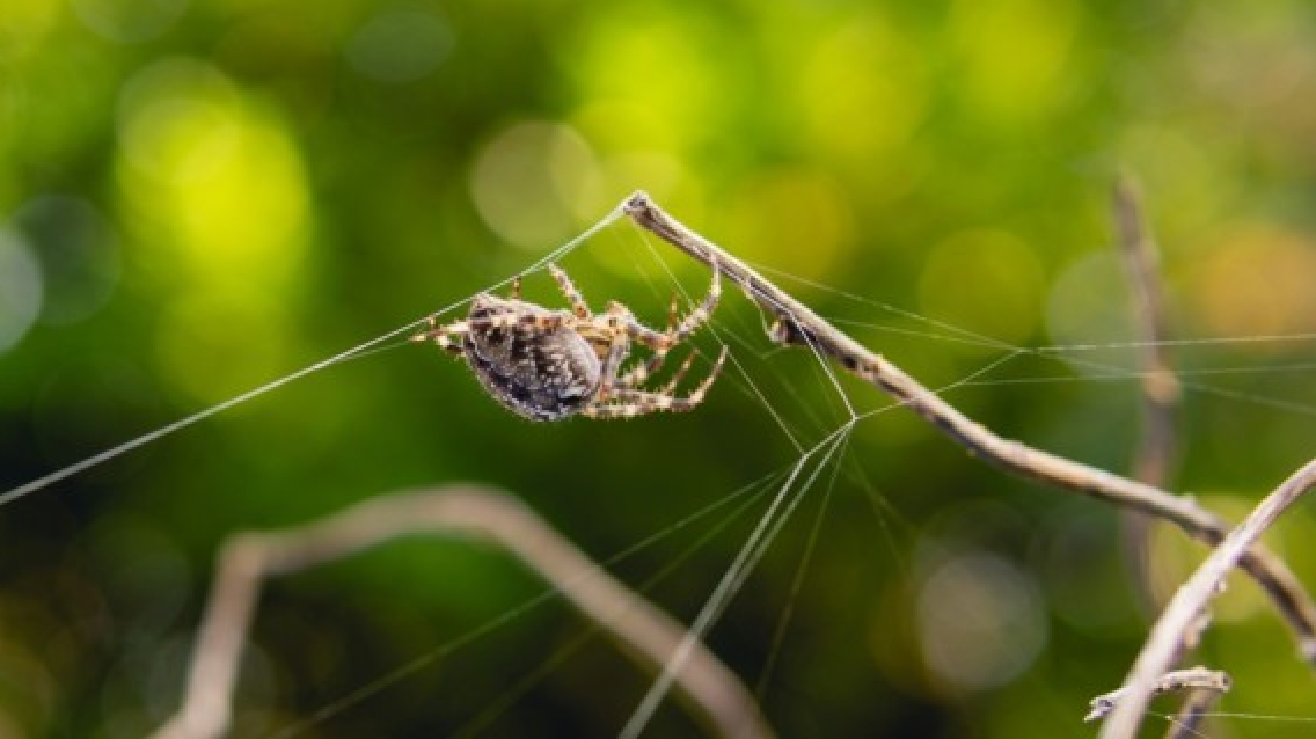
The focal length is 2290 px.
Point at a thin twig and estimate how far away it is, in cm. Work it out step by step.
Position in the image: (1152, 376)
Opposite edges: (1124, 177), (1152, 608)
Span in pixels = sqrt((1152 - 1124)^2 + (608 - 177)^2) = 432 px
Physical span: about 3.4 cm
Depth = focal length * physical span / span in pixels = 2290 * 3.4 / 432 = 18.0 cm
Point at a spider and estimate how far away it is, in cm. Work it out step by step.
Position in the image: (573, 355)
Opposite edges: (413, 337), (724, 364)
Span in pixels = sqrt((724 - 413)^2 + (364 - 337)^2) = 312 px
Physical span: about 2.9 cm
Depth = focal length * physical span / span in pixels = 2290 * 2.9 / 312 = 21.3 cm
